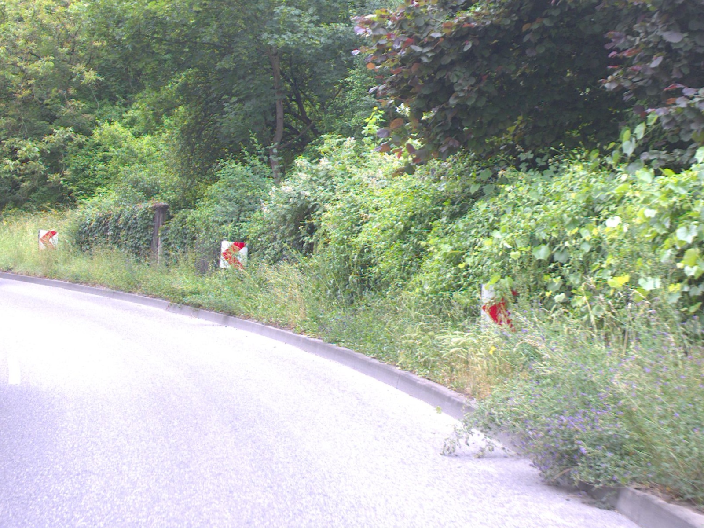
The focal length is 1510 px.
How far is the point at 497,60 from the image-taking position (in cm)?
1578

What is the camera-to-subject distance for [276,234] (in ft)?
88.9

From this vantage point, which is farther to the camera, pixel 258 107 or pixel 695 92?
pixel 258 107

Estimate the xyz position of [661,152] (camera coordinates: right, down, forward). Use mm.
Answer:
(3125, -1119, 15166)

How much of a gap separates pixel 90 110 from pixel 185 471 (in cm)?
4063

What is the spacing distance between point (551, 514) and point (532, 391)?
5.93ft

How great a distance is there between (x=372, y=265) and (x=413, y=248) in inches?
87.8

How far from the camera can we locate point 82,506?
8.82 m

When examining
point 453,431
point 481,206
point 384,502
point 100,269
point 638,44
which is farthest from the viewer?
point 100,269

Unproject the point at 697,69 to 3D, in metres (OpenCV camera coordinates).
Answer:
(2.98, -1.66, 12.94)

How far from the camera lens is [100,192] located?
1870 inches

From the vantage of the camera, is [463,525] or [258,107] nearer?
[463,525]

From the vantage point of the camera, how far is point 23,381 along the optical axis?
51.9 ft

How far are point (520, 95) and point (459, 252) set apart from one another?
310 cm

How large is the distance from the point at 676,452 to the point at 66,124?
42.5 m

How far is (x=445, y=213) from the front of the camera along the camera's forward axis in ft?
60.0

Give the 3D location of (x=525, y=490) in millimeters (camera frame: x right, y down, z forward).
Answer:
(1061, 1376, 9224)

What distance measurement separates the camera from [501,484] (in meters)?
9.49

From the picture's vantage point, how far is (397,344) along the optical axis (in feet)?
55.1

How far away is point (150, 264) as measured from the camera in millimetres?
33114

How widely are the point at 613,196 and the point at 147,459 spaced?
181 inches

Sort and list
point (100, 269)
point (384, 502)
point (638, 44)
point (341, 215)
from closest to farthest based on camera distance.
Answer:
1. point (384, 502)
2. point (638, 44)
3. point (341, 215)
4. point (100, 269)

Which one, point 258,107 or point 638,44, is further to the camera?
point 258,107
